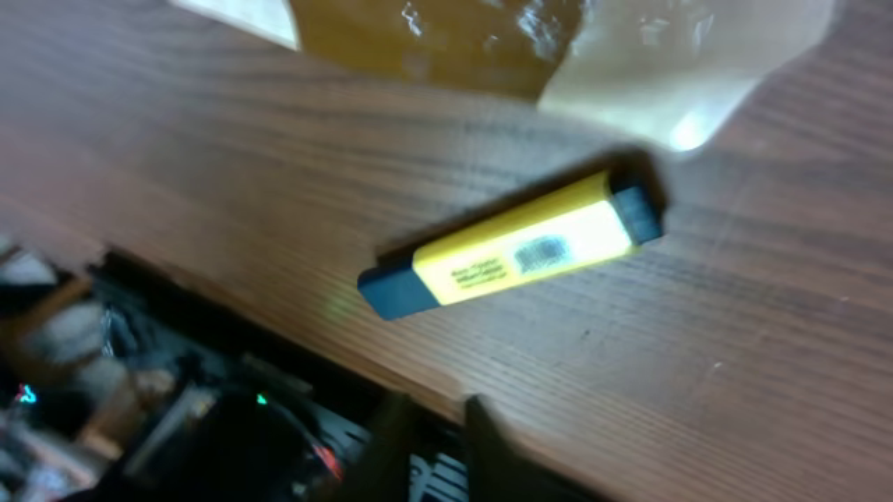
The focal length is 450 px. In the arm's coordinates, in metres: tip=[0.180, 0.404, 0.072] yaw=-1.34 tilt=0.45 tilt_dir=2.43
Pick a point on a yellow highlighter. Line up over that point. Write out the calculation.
Yellow highlighter: at (588, 223)
Spot straight below the gripper: (522, 232)
Error right in the image ≈ 0.019 m
Error up in the image ≈ 0.008 m
Image right, in the arm's axes = (cos(yaw), sin(yaw)) = (cos(-1.34), sin(-1.34)) = (0.229, -0.973)
Image up, in the arm's axes = (-sin(yaw), cos(yaw)) = (0.973, 0.229)
Move = error right · image right + error up · image up = 0.019 · (0.229, -0.973) + 0.008 · (0.973, 0.229) = (0.012, -0.017) m
New position = tip + move = (0.180, 0.404) + (0.012, -0.017) = (0.192, 0.387) m
Distance to move = √(0.012² + (-0.017)²) = 0.021 m
Already lined up (within 0.02 m)? 0.021 ≥ 0.02, so no
